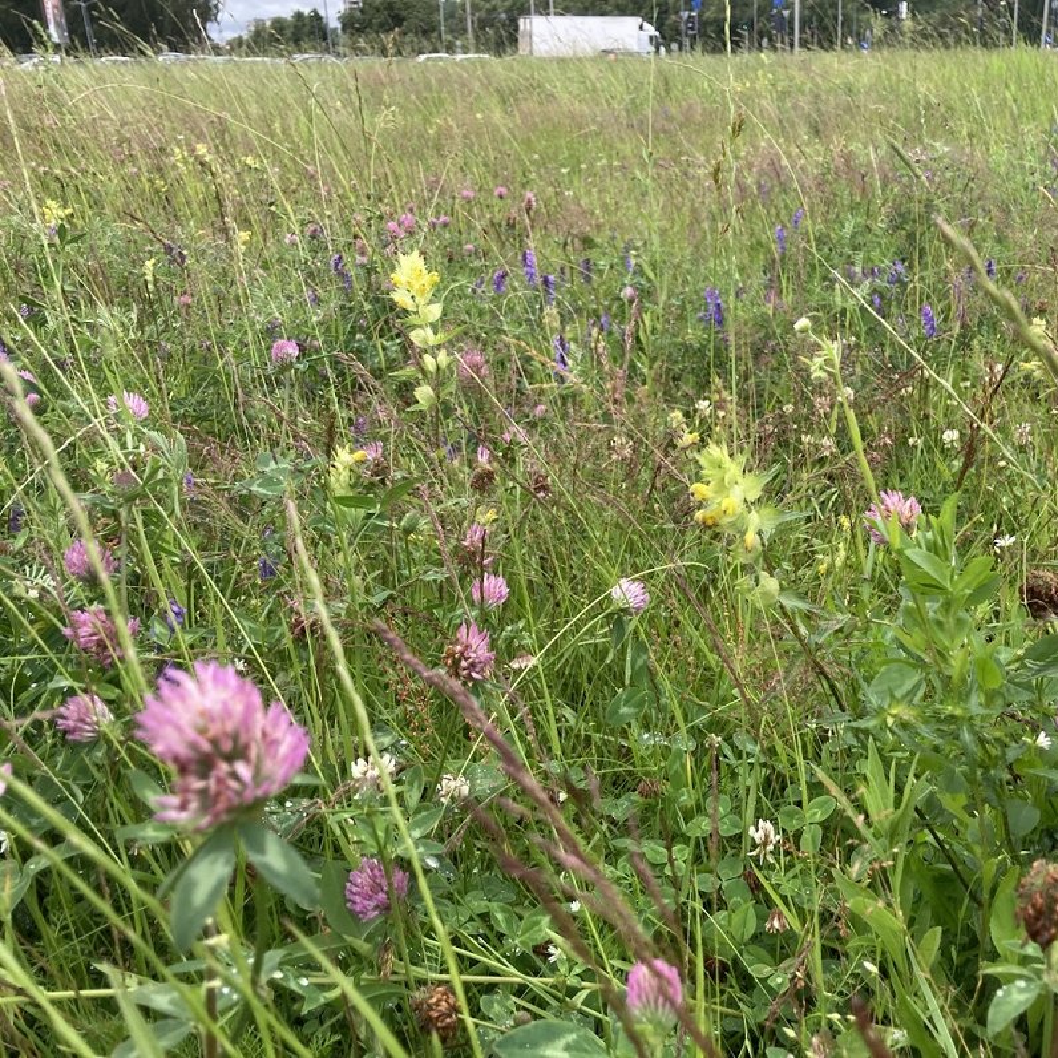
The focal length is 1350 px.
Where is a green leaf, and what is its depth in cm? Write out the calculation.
Position in the image: (202, 887)
Opposite edges: (177, 945), (227, 827)
Apparent size = sqrt((227 - 177)**2 + (945 - 827)**2) = 128 px
True size ~ 2.3 cm
Distance = focal length * true size / apparent size = 1350 * 2.3 / 128 = 24.3 cm
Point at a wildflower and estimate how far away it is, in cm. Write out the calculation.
Position in the image: (218, 743)
Opposite edges: (162, 675), (265, 799)
Apparent size = sqrt((265 - 162)**2 + (799 - 675)**2) = 161 px
True size ~ 2.8 cm
Distance = focal length * true size / apparent size = 1350 * 2.8 / 161 = 23.5 cm
